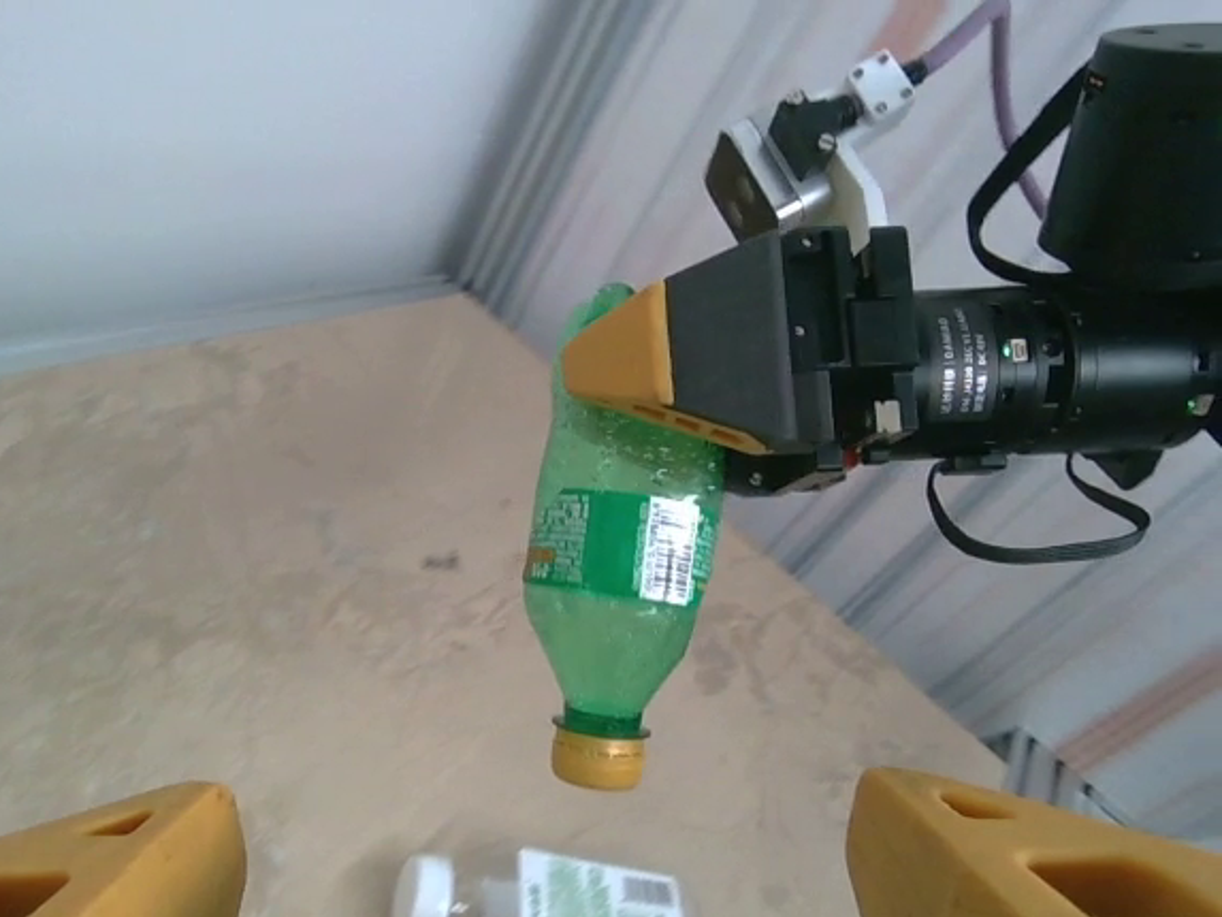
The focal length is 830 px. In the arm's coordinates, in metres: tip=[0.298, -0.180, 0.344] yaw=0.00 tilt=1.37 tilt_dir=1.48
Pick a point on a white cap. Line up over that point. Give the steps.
White cap: at (423, 903)
Spot straight below the gripper: below the picture
Offset right in the picture: about 0.073 m
Offset up in the picture: about 0.130 m
Picture right, in the arm's axes = (cos(yaw), sin(yaw)) = (cos(0.00), sin(0.00)) = (1.000, 0.000)
Picture up, in the arm's axes = (-sin(yaw), cos(yaw)) = (0.000, 1.000)
Move = offset right * picture right + offset up * picture up = 0.073 * (1.000, 0.000) + 0.130 * (0.000, 1.000) = (0.073, 0.130) m
Goal = tip + move = (0.298, -0.180) + (0.073, 0.130) = (0.371, -0.050) m
Length of the move = sqrt(0.073^2 + 0.130^2) = 0.149 m
Lined up before the move (within 0.02 m)? 0.149 >= 0.02, so no
